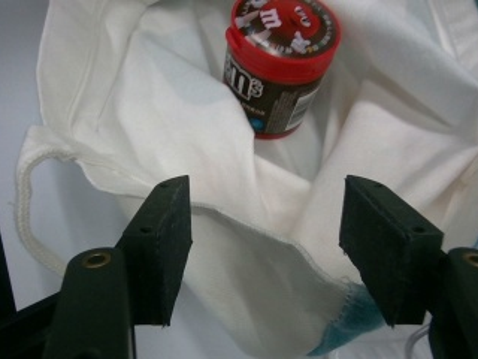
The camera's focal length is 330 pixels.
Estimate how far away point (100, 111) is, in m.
0.21
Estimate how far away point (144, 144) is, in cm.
20.0
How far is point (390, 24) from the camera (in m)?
0.19
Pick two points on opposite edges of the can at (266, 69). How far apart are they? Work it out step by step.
Physical size ~ 6.1 cm
Edges: (224, 69), (326, 69)
Size in pixels = 326 - 224 = 102 px
